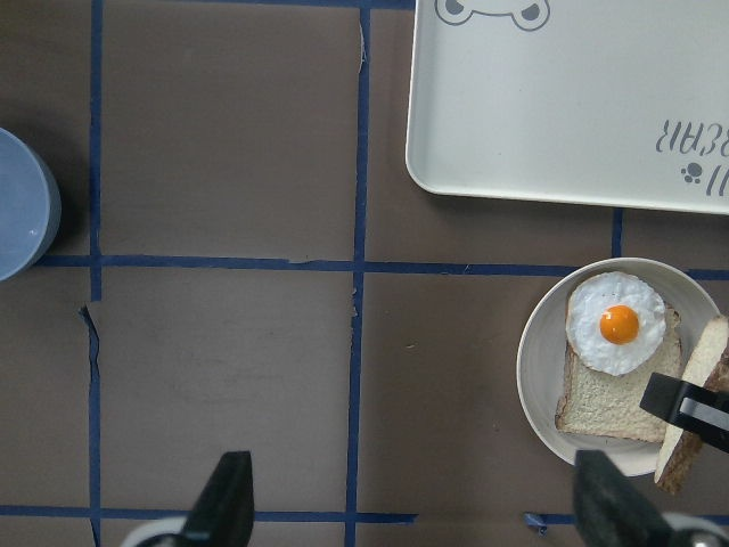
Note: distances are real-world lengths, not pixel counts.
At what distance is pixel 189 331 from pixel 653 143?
1.510ft

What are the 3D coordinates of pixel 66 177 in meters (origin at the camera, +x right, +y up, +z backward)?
(-0.272, 0.089, -0.476)

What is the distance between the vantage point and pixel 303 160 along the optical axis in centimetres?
48.0

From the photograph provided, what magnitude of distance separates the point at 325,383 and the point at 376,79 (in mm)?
282

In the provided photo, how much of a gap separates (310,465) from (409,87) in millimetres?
361

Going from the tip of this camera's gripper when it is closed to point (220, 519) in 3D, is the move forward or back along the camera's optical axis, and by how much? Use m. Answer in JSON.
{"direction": "back", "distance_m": 0.045}

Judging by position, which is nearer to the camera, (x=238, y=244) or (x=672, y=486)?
(x=672, y=486)

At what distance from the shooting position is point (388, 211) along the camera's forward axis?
0.484m

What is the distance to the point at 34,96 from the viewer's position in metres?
0.472

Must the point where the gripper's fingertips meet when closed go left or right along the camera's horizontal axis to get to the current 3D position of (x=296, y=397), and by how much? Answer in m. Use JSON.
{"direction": "left", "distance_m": 0.078}

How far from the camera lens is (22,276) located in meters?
0.479

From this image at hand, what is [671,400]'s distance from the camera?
31.5 centimetres

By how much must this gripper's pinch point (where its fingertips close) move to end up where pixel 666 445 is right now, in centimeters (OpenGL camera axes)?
(21.0, -6.9, -23.2)

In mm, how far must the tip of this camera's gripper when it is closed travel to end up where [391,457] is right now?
354

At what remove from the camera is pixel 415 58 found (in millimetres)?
470

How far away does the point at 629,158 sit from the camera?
0.486m

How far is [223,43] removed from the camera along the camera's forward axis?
474 mm

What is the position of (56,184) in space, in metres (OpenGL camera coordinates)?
(-0.270, 0.080, -0.458)

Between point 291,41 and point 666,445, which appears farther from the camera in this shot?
point 291,41

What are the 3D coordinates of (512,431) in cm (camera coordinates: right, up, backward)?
(13.6, -14.6, -49.6)

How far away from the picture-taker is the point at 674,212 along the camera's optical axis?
19.32 inches

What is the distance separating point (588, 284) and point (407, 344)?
170 millimetres

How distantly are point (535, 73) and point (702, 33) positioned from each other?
15.9cm

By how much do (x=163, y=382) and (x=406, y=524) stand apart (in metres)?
0.263
